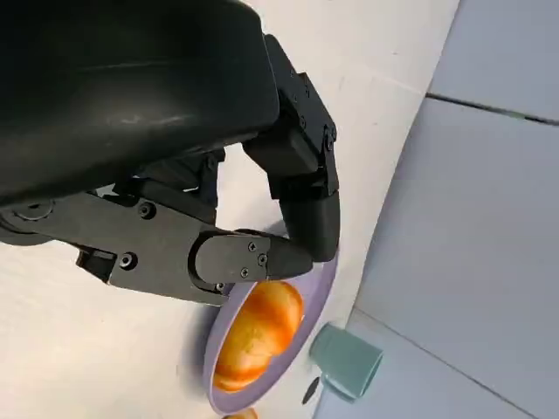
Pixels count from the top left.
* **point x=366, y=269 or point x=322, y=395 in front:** Point x=366, y=269
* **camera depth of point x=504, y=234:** 19 inches
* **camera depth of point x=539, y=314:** 19 inches
